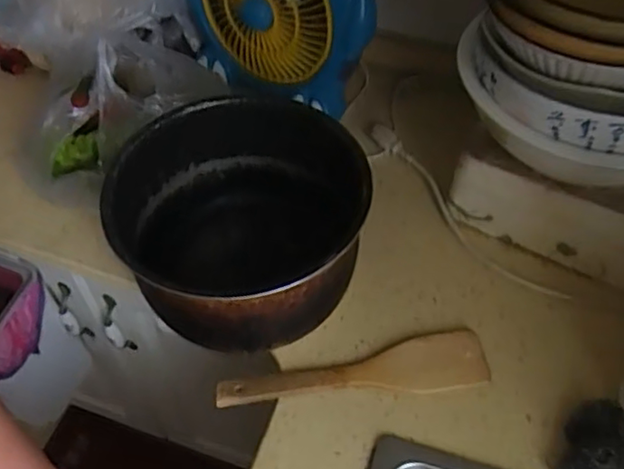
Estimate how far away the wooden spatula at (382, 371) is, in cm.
56.1
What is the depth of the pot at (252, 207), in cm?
58.8
